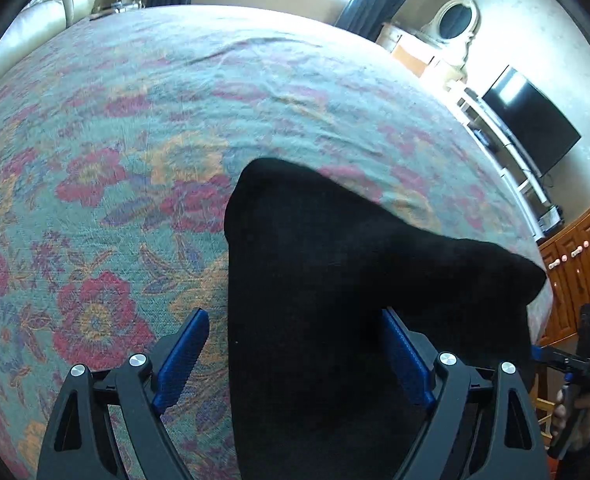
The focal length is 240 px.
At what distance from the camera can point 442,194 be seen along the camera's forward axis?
30.0cm

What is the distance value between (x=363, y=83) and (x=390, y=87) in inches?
5.42

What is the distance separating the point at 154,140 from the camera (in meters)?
0.17

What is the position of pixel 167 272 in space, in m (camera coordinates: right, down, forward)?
(-0.078, 0.019, 0.130)

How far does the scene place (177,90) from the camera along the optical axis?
0.22 meters

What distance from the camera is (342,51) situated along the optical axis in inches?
22.59

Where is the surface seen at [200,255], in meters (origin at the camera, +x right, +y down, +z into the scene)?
(-0.060, 0.009, 0.143)

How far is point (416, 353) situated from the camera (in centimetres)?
7.4

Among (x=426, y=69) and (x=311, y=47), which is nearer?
(x=311, y=47)

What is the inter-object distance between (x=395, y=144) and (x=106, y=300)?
0.38 m

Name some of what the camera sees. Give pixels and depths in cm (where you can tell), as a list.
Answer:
- pants (330,278): 12.0 cm
- dark television (529,121)
- bedspread (115,141): 16.1 cm

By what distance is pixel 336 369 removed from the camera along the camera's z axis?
105mm

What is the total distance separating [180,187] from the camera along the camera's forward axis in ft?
0.53

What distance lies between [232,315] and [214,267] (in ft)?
0.12

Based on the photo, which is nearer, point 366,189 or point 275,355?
point 275,355

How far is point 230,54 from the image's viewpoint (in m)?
0.32

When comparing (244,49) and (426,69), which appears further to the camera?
(426,69)

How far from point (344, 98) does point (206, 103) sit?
230 millimetres
